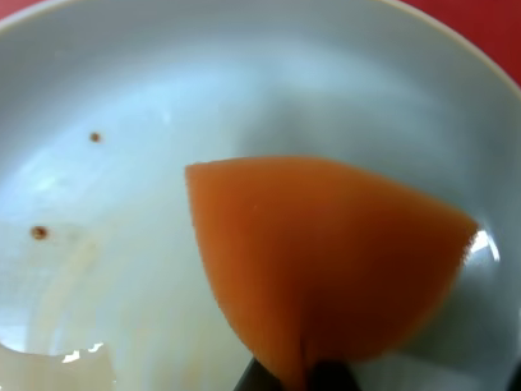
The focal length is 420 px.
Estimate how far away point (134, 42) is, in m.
0.088
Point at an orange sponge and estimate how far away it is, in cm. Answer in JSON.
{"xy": [332, 247], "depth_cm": 10.4}
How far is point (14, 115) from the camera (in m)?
0.087
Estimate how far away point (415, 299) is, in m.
0.116
